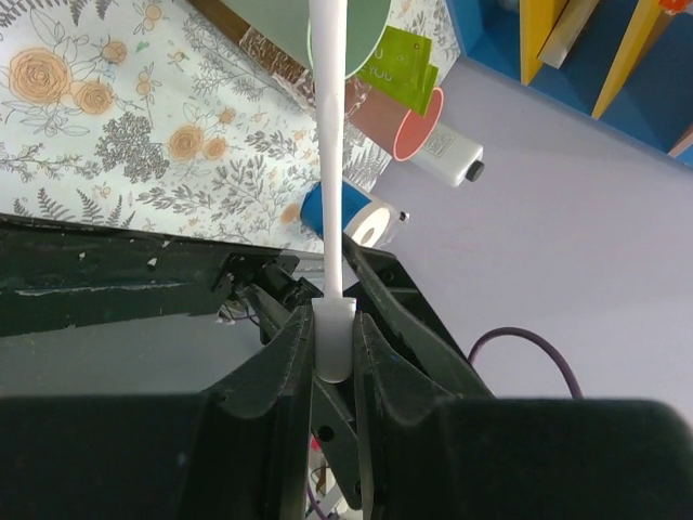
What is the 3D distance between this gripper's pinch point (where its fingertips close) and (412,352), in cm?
6.4

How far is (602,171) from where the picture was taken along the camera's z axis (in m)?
0.74

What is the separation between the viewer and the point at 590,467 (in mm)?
30

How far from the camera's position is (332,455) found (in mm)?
204

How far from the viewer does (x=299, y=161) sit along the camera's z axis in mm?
613

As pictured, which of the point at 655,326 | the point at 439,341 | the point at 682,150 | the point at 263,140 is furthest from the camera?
the point at 655,326

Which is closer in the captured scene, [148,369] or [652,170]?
[148,369]

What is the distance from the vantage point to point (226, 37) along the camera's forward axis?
36.9 centimetres

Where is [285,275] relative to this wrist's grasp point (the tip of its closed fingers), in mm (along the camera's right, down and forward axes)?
(-83, 1, 533)

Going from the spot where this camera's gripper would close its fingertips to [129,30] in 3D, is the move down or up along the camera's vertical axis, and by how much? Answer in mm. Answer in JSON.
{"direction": "up", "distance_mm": 199}

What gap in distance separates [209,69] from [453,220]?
0.59 meters

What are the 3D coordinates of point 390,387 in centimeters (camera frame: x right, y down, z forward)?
(1.0, 2.2, 7.7)

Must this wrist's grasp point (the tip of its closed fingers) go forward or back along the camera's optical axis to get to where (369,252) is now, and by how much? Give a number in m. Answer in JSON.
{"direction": "forward", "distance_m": 0.059}

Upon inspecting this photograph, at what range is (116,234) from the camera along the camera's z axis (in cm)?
44.0

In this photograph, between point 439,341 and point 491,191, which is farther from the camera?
point 491,191

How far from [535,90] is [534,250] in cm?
29.0

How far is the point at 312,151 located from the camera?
62.5cm

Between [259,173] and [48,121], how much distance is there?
26.6 cm

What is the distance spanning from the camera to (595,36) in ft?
2.33

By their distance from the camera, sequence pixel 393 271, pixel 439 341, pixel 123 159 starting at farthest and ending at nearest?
1. pixel 123 159
2. pixel 393 271
3. pixel 439 341

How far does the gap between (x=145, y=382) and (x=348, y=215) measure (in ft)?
1.34

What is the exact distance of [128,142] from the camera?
38.4 cm

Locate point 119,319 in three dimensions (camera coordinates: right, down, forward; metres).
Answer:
(-0.269, 0.068, 0.520)

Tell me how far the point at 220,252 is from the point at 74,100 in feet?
0.98

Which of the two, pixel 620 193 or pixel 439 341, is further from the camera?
pixel 620 193

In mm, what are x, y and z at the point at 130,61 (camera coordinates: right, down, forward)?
(-169, -165, 342)

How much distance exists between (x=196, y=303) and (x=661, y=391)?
30.42 inches
